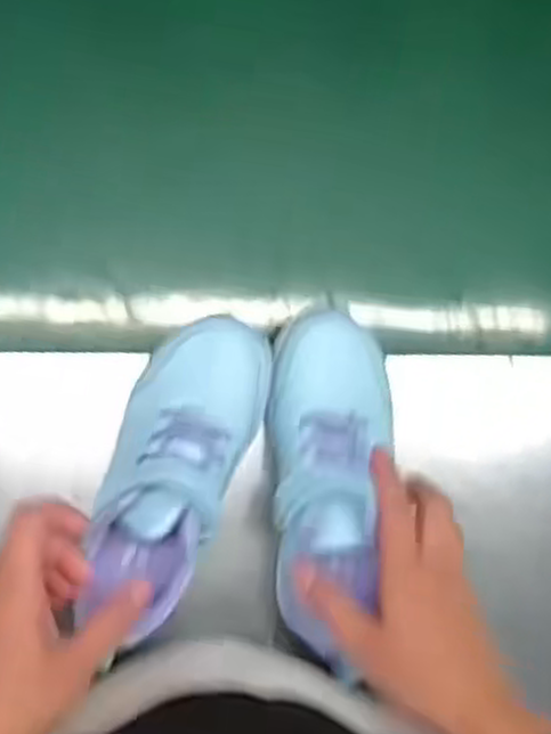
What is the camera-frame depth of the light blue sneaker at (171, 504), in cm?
53.9
